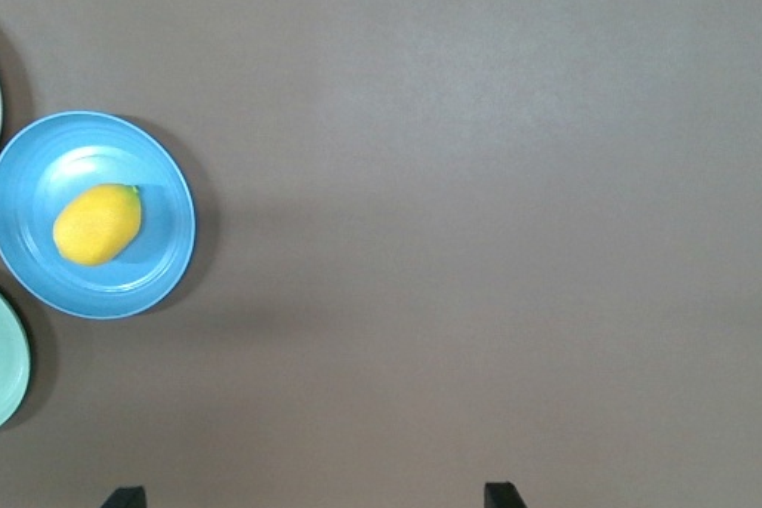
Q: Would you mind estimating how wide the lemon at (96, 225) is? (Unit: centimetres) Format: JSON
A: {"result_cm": 6.2}
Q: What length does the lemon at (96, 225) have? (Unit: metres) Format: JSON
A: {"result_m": 0.087}
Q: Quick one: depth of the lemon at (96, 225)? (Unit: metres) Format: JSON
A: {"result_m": 0.509}
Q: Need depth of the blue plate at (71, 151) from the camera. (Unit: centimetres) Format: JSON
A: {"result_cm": 54.8}
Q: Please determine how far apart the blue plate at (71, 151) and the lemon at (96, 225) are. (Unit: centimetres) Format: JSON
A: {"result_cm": 9.5}
